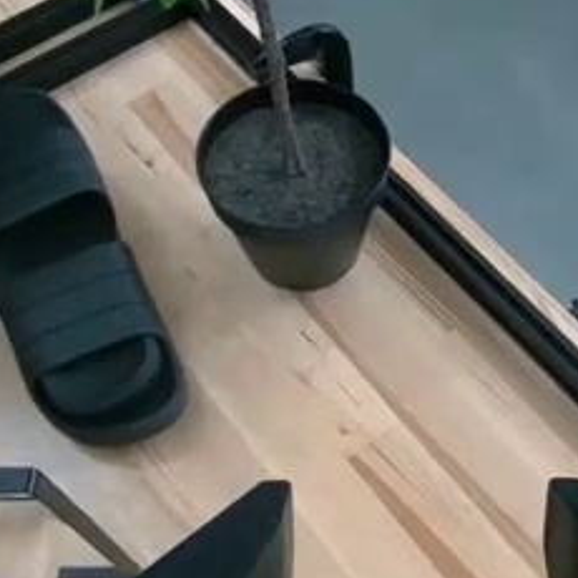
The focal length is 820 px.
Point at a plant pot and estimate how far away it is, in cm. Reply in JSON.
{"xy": [300, 234], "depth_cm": 49.5}
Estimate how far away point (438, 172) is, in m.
1.761
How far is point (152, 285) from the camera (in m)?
0.582
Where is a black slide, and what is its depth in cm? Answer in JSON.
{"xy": [99, 363], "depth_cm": 50.5}
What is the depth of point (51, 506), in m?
0.353
